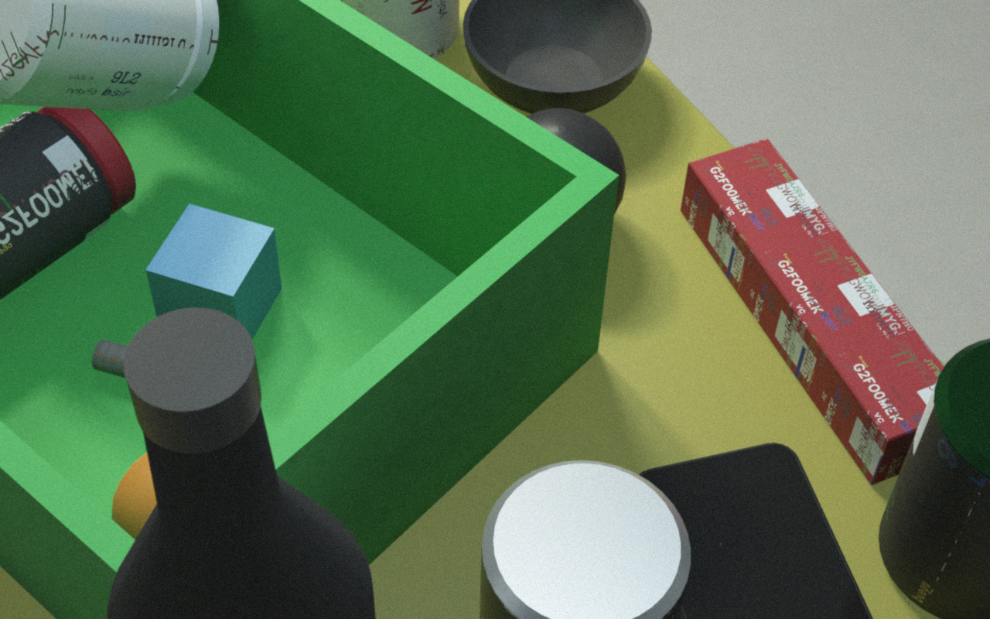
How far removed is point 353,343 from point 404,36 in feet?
0.622

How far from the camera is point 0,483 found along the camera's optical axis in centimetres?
57.4

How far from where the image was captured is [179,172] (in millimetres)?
810

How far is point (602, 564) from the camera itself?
21.63 inches

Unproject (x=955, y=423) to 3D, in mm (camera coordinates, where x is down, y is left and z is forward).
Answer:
(43, -172, 590)

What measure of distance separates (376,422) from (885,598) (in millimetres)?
234

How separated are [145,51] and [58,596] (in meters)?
0.246

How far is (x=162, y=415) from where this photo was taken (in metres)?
0.357

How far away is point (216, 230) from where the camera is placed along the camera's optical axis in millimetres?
728

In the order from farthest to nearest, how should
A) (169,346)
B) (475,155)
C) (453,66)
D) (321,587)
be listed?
(453,66) > (475,155) > (321,587) > (169,346)

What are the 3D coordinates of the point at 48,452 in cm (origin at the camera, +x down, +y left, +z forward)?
(6.3, 19.9, 70.1)

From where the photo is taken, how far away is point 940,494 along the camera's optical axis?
0.608 m

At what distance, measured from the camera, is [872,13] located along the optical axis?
200.2 centimetres

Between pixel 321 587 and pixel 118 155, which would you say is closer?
pixel 321 587

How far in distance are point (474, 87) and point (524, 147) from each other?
0.132 feet

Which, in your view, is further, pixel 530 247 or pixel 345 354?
pixel 345 354

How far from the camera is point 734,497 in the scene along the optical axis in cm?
68.8
